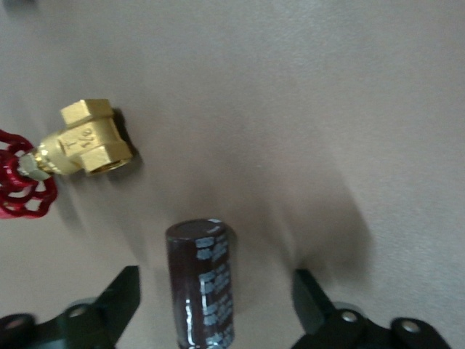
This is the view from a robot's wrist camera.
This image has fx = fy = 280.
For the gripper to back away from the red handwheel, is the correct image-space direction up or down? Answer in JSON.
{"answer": "down"}

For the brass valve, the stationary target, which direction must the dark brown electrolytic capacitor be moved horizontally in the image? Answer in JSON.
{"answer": "left"}

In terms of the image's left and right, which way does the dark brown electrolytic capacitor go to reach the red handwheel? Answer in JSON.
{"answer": "left"}

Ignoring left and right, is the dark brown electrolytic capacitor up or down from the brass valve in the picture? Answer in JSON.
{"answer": "down"}

